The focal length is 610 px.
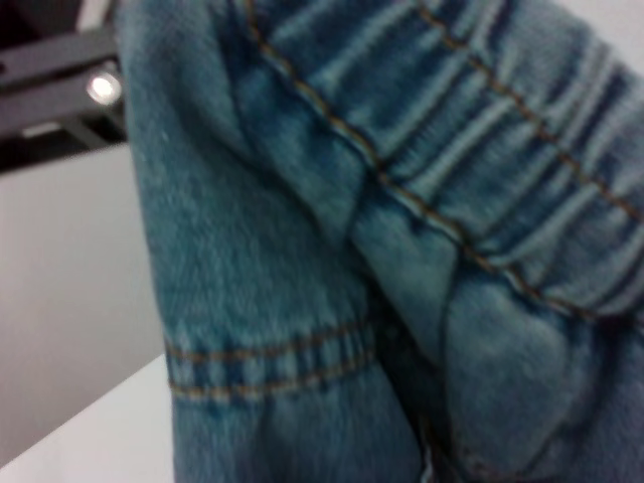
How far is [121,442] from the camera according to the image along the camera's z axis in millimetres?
589

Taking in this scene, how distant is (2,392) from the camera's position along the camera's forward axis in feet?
2.21

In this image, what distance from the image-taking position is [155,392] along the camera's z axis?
0.64m

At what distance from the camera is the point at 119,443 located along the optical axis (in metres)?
0.59

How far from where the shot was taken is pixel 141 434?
0.58 meters
